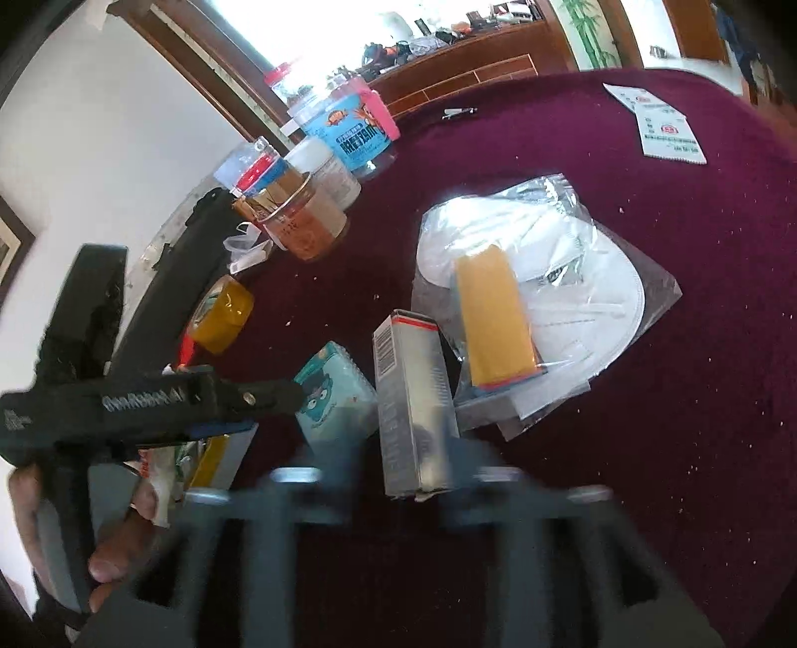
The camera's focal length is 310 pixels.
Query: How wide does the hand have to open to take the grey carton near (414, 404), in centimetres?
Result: approx. 3.7 centimetres
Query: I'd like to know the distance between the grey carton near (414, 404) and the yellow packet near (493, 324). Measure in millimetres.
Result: approx. 55 millimetres
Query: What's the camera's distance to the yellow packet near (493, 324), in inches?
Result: approx. 5.7 inches
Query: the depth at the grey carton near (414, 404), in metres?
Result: approx. 0.134 metres
